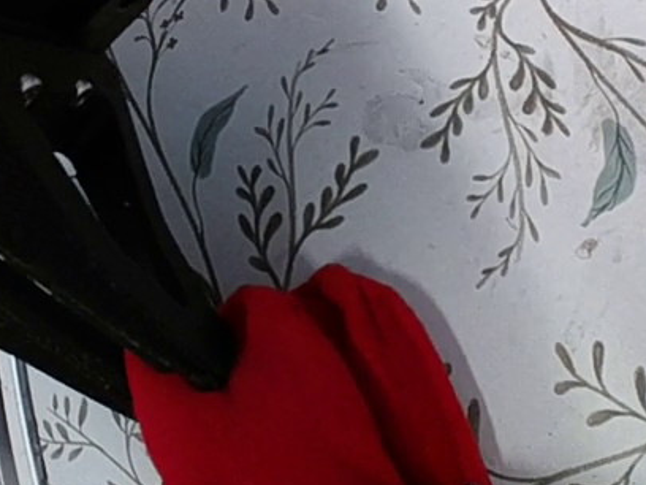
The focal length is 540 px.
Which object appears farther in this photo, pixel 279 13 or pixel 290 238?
pixel 279 13

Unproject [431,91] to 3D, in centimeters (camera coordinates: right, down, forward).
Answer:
(2.7, -3.7, 12.8)

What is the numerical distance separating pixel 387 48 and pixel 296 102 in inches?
1.10

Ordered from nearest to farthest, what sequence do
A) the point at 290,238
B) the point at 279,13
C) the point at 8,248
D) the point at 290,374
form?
the point at 8,248, the point at 290,374, the point at 290,238, the point at 279,13

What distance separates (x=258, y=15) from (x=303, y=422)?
0.389ft

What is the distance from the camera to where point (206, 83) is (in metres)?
0.15

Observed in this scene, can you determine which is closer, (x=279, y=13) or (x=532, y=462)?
(x=532, y=462)

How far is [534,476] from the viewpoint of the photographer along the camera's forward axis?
0.10 m

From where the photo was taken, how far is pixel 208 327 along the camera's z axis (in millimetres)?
100

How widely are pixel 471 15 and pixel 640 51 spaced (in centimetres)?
4.6

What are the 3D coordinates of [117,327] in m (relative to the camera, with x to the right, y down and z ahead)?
(-0.034, 0.014, 0.085)

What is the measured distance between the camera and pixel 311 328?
10.4 centimetres

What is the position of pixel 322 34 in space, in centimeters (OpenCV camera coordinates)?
(0.0, -5.8, 14.3)

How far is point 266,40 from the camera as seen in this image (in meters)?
0.15

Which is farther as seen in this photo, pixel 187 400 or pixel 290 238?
pixel 290 238

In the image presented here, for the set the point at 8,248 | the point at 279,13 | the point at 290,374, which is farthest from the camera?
the point at 279,13

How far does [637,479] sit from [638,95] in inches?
3.41

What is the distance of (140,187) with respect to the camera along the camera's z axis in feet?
0.35

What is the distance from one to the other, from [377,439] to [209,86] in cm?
10.8

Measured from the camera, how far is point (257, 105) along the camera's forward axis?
143 millimetres

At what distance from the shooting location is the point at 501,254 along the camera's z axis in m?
0.11

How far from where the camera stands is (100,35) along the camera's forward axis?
0.357 ft

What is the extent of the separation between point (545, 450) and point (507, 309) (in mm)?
31
